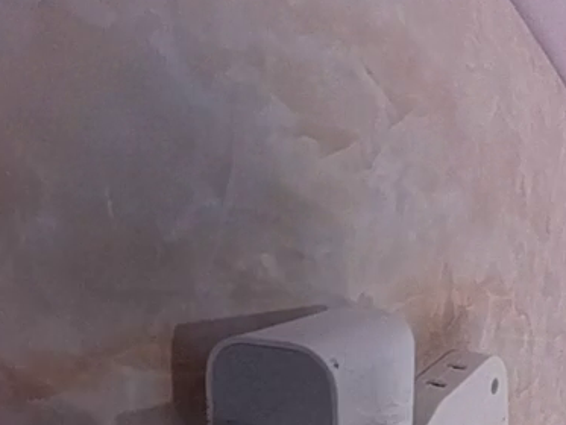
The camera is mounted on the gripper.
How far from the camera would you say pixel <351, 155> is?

6 inches

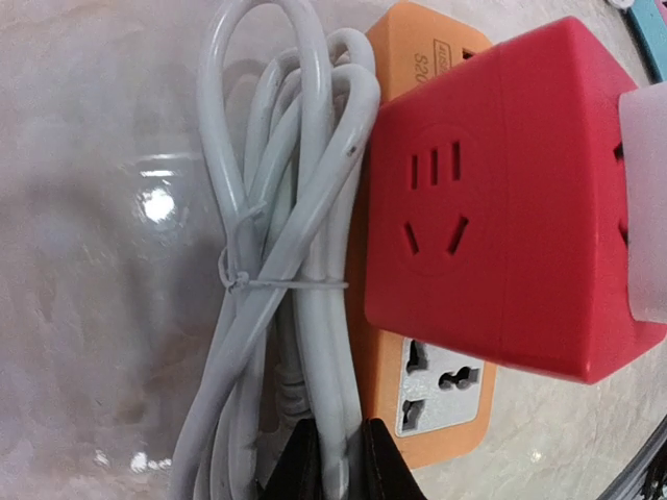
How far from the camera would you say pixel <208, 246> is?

4 inches

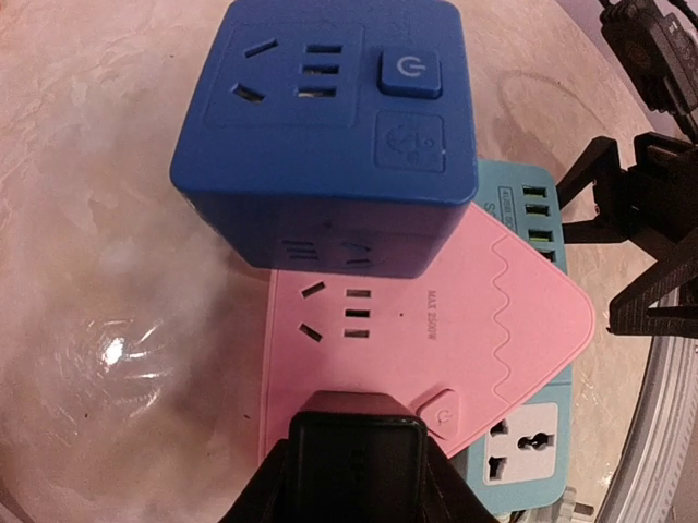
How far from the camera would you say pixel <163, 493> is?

4 inches

